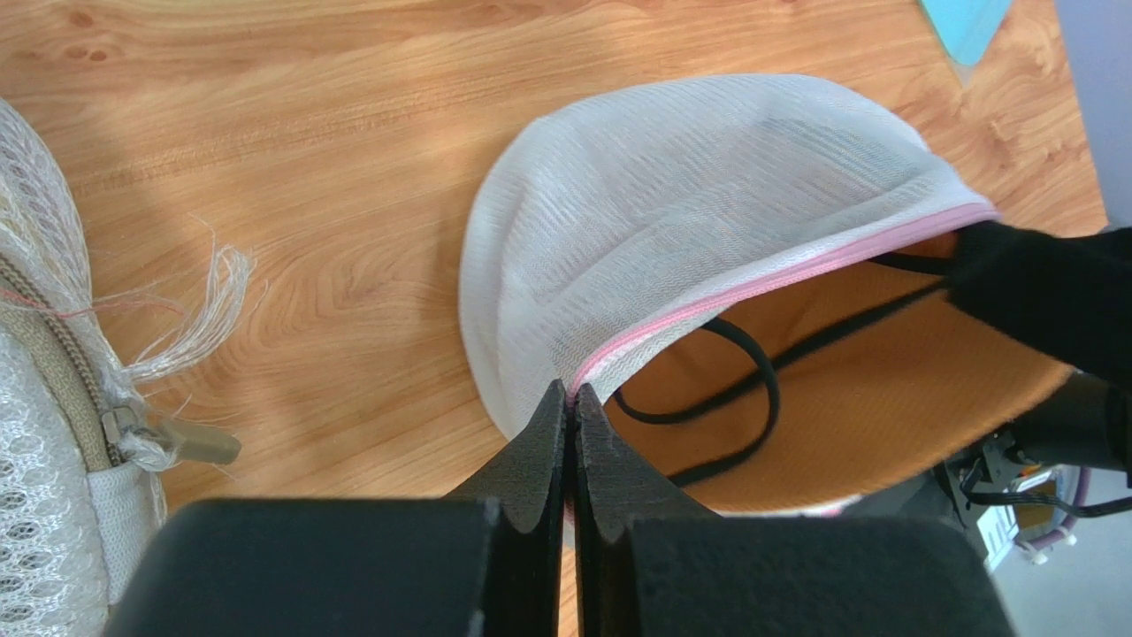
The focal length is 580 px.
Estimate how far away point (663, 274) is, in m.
0.160
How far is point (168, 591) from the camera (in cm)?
3.0
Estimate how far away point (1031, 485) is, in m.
0.426
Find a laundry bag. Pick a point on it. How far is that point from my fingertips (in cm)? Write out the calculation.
Where the fingertips would meet: pixel (571, 397), depth ≈ 14.9 cm
Laundry bag: pixel (713, 290), depth ≈ 13.6 cm
Forward = object depth − fingertip depth = 13.6 − 14.9 = -1.3 cm
Right of the fingertips ≈ 3.4 cm
Down from the fingertips ≈ -2.7 cm
Distance = √(forward² + right² + down²) = √((-1.3)² + 3.4² + (-2.7)²) = 4.5 cm
